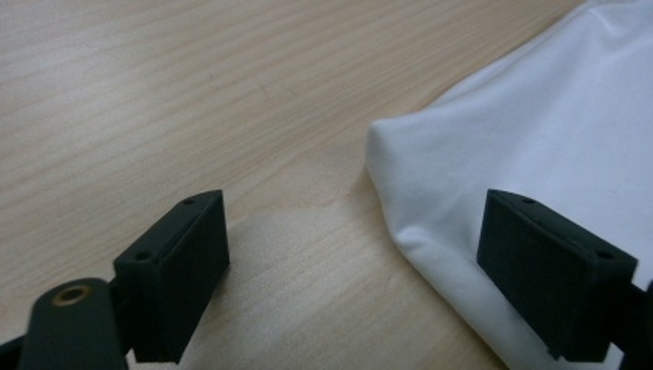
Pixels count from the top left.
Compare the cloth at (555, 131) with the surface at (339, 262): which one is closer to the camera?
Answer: surface at (339, 262)
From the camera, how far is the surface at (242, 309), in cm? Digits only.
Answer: 9.6
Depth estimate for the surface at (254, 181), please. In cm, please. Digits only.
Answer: 11.9
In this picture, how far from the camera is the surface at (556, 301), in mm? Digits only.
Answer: 67
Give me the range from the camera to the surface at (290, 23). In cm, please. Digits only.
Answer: 17.2
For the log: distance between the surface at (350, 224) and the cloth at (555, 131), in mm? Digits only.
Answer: 101
